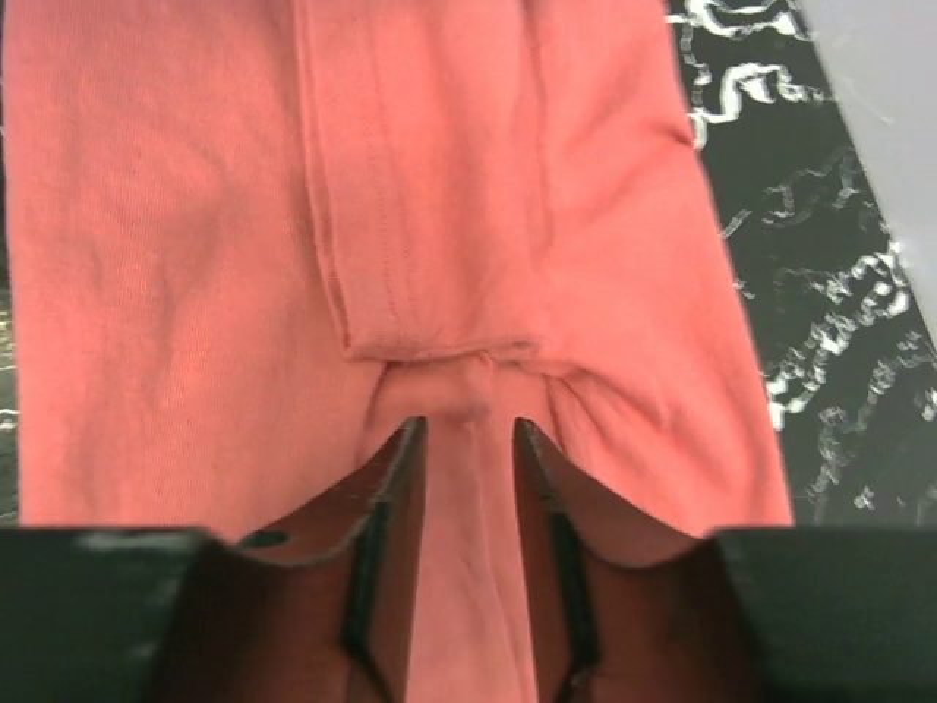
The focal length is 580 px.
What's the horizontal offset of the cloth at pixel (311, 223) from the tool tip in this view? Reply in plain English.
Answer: Maybe 4.4 cm left.
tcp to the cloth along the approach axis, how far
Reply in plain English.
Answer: The cloth is 5.2 cm ahead.
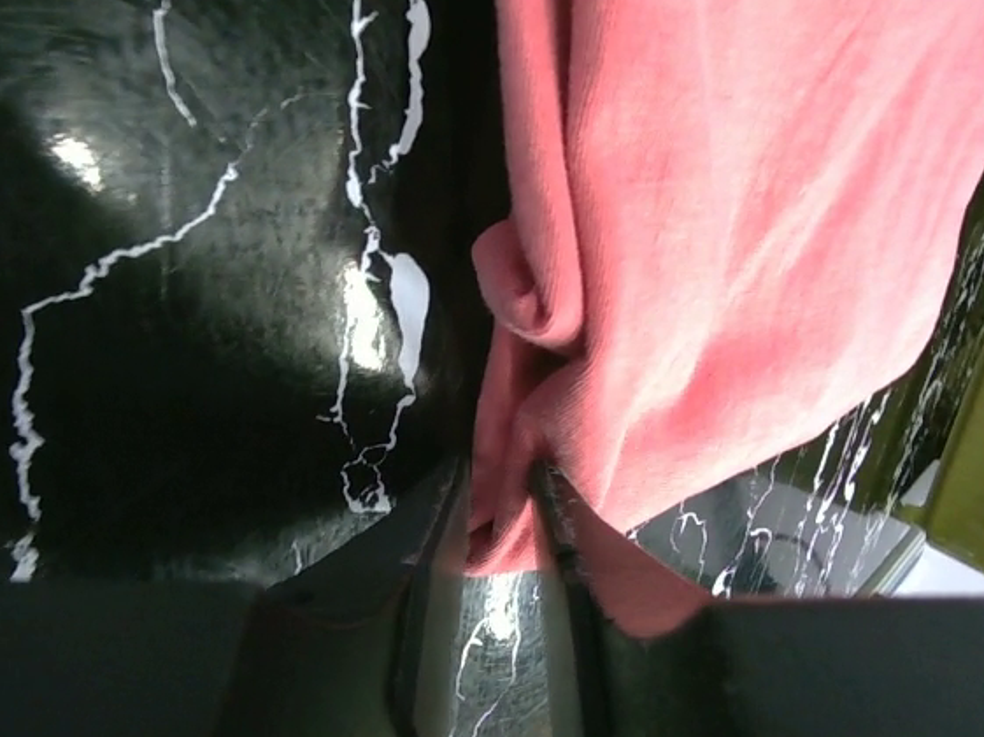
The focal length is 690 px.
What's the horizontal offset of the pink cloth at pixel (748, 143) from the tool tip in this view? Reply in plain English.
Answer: Maybe 5.6 cm right.
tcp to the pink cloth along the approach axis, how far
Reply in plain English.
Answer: The pink cloth is 6.0 cm ahead.
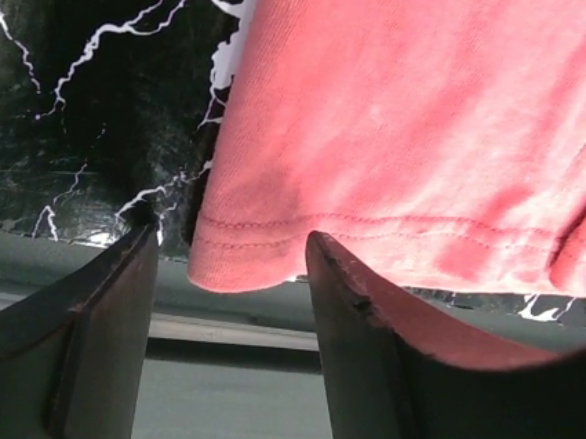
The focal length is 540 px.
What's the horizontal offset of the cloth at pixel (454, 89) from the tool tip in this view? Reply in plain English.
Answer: Maybe 6.1 cm right.
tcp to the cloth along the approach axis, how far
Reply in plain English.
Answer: The cloth is 3.1 cm ahead.
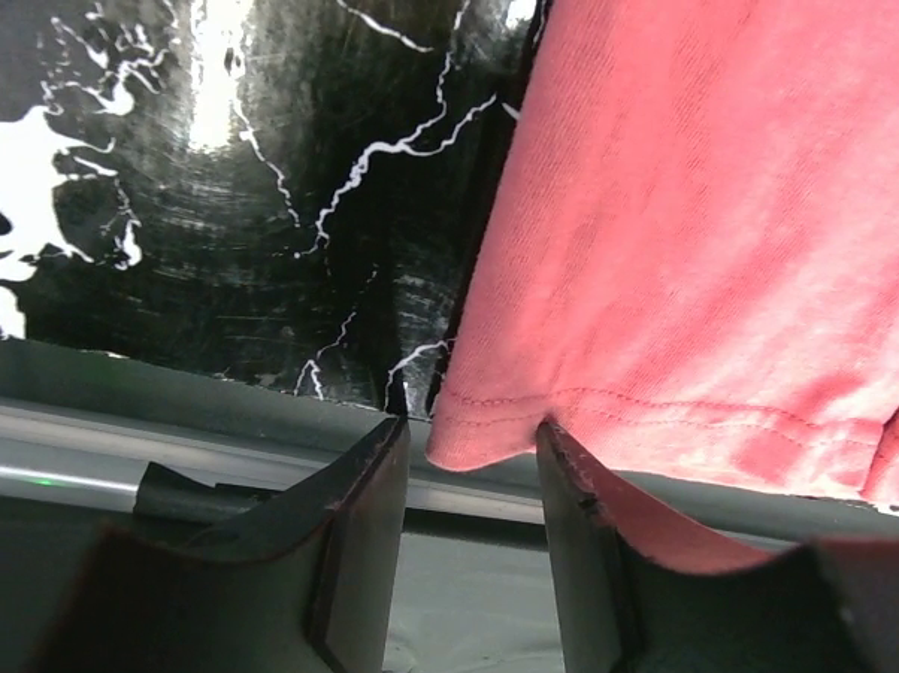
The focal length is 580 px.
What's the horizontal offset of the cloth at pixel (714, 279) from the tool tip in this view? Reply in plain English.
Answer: Maybe 5.2 cm right.
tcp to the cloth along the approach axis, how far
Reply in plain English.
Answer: The cloth is 1.3 cm ahead.
